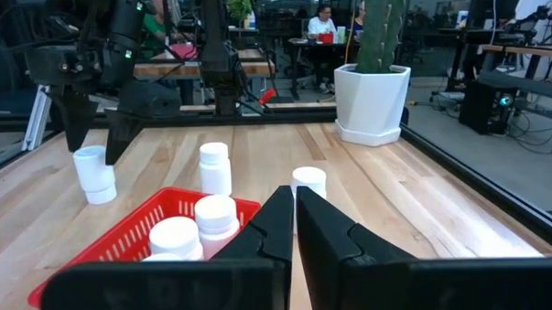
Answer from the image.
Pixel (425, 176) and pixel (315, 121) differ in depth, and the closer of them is pixel (425, 176).
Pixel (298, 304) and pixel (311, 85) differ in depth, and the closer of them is pixel (298, 304).
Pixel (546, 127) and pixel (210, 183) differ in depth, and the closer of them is pixel (210, 183).
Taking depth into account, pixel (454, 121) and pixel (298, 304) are 148.6 inches apart.
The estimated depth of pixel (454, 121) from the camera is 133.8 inches.
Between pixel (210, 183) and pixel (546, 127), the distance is 149.5 inches.
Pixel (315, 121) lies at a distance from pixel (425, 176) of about 12.1 inches.
